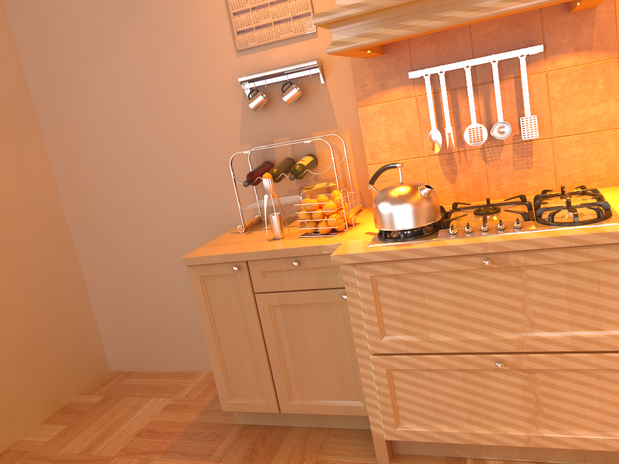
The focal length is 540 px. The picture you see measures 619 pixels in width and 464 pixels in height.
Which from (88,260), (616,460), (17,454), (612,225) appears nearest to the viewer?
(612,225)

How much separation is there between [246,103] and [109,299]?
155 centimetres

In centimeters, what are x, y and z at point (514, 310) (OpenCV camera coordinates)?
(67, 25, 174)

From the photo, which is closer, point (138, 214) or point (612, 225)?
point (612, 225)

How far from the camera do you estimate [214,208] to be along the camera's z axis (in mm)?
2889

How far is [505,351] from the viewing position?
178cm

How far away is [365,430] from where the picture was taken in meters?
2.33

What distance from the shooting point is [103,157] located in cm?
305

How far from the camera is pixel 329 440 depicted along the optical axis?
91.0 inches

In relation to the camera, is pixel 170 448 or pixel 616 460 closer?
pixel 616 460

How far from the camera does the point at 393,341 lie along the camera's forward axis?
1908 millimetres

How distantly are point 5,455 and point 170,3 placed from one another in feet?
7.90

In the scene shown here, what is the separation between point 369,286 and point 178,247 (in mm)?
1504

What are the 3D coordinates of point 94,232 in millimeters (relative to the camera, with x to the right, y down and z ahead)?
(-1289, 2, 3214)

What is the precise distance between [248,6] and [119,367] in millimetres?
2327

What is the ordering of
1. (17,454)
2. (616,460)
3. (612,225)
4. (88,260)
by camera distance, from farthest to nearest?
(88,260)
(17,454)
(616,460)
(612,225)

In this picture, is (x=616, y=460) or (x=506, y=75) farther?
(x=506, y=75)

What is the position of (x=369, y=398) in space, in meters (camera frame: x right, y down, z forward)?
(0.23, 0.63, 2.03)

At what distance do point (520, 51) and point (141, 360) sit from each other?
8.97 ft

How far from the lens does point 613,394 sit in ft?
5.61

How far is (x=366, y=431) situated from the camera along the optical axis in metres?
2.32

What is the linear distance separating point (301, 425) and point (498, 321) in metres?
1.11

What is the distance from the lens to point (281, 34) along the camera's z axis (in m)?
2.51
